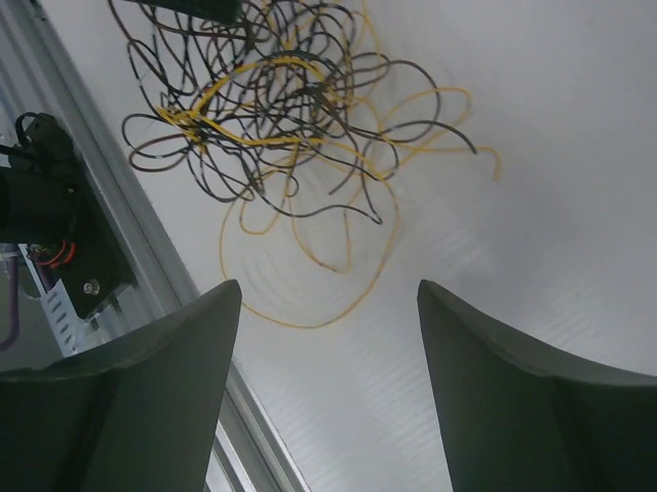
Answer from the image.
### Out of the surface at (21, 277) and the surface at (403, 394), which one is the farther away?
The surface at (21, 277).

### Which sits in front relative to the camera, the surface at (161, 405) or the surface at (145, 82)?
The surface at (161, 405).

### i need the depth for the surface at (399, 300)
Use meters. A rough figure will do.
Around 0.26 m.

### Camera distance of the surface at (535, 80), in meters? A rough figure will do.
Around 0.23 m.

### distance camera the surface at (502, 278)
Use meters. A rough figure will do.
Around 0.23 m.

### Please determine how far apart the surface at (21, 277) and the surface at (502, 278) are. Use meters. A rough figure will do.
Around 0.45 m.

